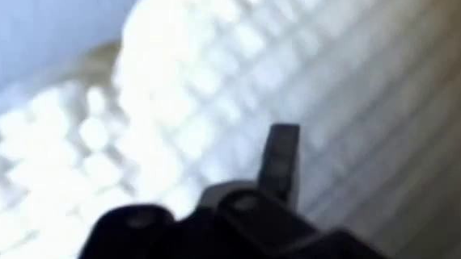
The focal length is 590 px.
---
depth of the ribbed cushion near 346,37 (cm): 20
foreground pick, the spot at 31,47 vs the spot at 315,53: spot at 315,53
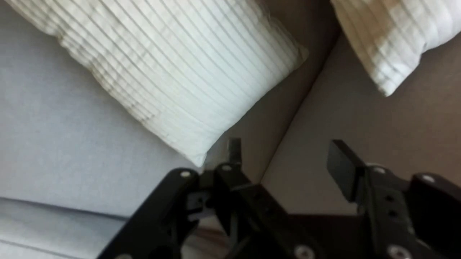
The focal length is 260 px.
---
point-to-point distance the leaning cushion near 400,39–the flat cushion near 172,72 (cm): 26
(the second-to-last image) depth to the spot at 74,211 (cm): 24
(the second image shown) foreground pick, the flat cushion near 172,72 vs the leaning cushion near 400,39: leaning cushion
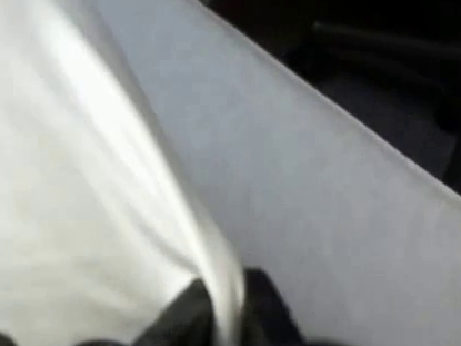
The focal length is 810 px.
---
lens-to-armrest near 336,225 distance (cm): 56
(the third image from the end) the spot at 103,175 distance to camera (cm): 24
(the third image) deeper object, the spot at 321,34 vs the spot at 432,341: spot at 321,34
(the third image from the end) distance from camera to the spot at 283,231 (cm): 11
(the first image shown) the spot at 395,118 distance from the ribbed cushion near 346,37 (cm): 3
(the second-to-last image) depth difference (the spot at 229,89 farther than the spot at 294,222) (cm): 31
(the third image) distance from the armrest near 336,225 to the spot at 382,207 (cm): 5
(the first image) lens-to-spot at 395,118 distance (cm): 20
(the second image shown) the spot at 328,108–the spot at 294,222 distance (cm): 36
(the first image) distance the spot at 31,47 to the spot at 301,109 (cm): 28
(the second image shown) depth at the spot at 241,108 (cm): 43
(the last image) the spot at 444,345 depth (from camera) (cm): 55
